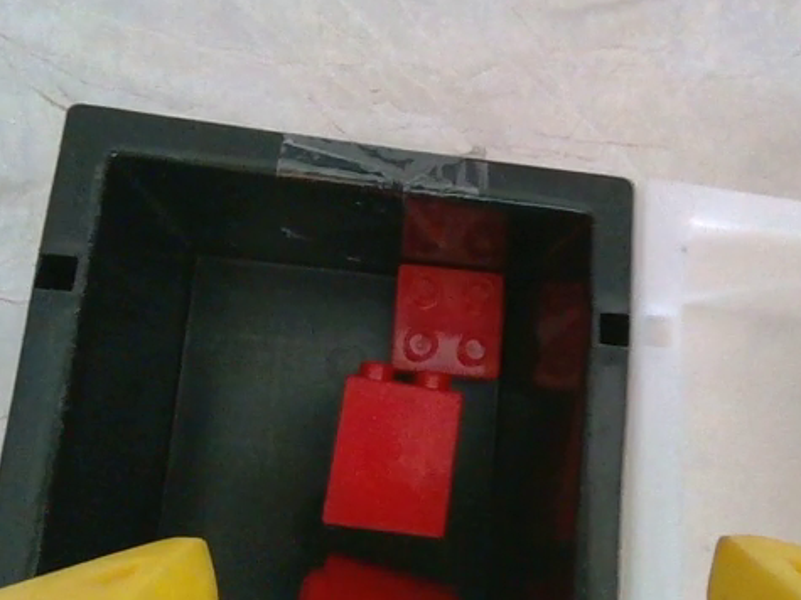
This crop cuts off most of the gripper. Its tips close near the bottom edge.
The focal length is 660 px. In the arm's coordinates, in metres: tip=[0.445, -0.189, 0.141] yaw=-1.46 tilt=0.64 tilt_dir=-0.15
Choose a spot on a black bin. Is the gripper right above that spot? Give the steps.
Black bin: at (27, 423)
Going straight down, the gripper lands at: (401, 507)
Offset right in the picture ≈ -0.074 m
Offset up in the picture ≈ 0.021 m
Picture right, in the arm's axes = (cos(yaw), sin(yaw)) = (cos(-1.46), sin(-1.46)) = (0.111, -0.994)
Picture up, in the arm's axes = (-sin(yaw), cos(yaw)) = (0.994, 0.111)
Move = offset right × picture right + offset up × picture up = -0.074 × (0.111, -0.994) + 0.021 × (0.994, 0.111) = (0.013, 0.076) m
Target = tip + move = (0.445, -0.189) + (0.013, 0.076) = (0.458, -0.113) m
Length of the move = √(0.013² + 0.076²) = 0.077 m
Lined up (within 0.02 m)? 0.077 ≥ 0.02, so no
